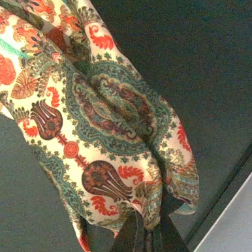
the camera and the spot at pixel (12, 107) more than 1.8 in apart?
Yes.
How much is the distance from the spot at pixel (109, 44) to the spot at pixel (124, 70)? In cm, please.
1.2 cm.
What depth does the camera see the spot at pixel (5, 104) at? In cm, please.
10.9 cm.
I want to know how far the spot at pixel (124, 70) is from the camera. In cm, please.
10.7 cm.
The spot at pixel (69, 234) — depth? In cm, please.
17.8 cm.
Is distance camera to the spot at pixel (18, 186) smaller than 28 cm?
Yes.
